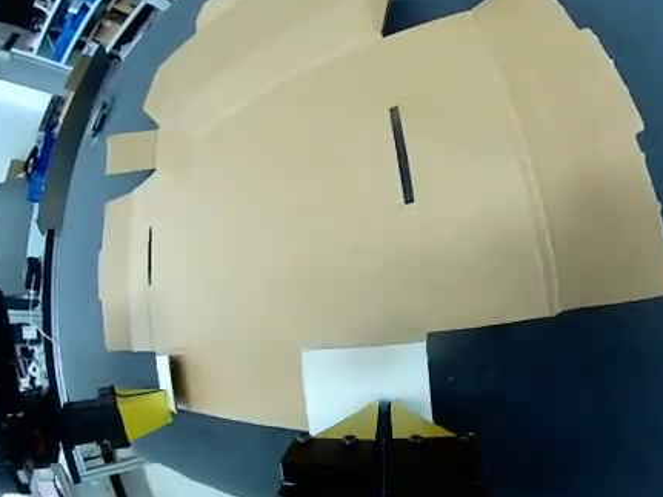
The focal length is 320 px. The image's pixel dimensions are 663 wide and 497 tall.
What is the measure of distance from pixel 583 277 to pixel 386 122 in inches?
3.69

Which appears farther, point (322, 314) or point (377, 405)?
point (322, 314)

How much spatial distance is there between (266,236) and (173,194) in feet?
0.356

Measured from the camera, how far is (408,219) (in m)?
0.112

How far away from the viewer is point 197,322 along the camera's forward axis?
0.171 m

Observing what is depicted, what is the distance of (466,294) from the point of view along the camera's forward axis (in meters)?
0.097

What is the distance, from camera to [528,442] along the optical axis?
0.076 metres

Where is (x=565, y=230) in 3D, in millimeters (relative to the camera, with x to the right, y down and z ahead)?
(72, -8, 83)

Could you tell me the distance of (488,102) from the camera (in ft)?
0.337

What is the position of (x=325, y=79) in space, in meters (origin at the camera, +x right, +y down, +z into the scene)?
(-0.006, -0.086, 0.149)

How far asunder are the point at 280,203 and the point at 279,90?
0.072 meters

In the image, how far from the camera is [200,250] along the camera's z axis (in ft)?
0.583

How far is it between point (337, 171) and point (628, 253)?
0.372 ft

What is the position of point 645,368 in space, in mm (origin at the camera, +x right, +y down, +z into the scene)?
(96, 34, 59)

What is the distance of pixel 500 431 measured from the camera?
8.2cm

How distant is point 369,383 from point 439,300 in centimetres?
4.0

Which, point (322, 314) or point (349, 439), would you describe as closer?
point (349, 439)

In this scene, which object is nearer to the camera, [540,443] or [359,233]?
[540,443]

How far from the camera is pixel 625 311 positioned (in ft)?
0.221

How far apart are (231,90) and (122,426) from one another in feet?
0.709

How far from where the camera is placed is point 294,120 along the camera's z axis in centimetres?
15.4
